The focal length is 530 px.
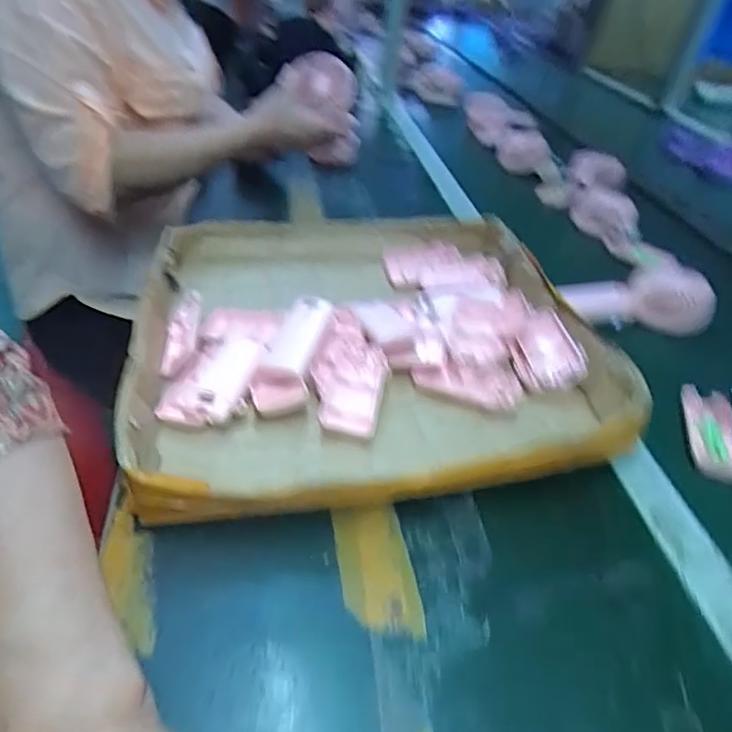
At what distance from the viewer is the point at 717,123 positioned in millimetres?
1690

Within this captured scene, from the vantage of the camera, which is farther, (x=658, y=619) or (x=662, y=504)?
(x=662, y=504)

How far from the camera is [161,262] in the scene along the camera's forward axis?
54.6 cm

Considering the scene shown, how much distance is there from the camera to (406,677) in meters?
0.31

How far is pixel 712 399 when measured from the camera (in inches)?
19.79

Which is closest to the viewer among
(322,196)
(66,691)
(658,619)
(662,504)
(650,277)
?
(66,691)

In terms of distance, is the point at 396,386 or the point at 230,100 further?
the point at 230,100

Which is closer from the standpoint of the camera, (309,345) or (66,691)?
(66,691)

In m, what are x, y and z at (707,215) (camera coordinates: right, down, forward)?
(0.799, -0.353, 1.228)

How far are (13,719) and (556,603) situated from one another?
302mm

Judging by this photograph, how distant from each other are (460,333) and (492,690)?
0.30m

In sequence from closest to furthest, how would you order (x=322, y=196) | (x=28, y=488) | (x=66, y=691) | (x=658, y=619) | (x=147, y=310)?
1. (x=66, y=691)
2. (x=28, y=488)
3. (x=658, y=619)
4. (x=147, y=310)
5. (x=322, y=196)

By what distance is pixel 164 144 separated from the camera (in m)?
0.70

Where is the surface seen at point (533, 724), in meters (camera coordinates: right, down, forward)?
(0.095, 0.203, 0.297)

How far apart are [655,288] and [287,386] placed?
0.46 metres

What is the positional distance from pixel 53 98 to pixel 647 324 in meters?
0.73

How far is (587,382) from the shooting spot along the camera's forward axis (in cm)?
46.3

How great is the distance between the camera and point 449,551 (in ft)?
1.23

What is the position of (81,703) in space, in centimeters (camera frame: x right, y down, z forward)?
(-11.1, 13.2, 20.5)

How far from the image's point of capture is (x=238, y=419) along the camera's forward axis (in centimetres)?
43.5

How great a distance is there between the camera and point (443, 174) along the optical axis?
100.2cm

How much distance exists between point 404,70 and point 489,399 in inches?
66.12

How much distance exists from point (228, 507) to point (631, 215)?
733mm
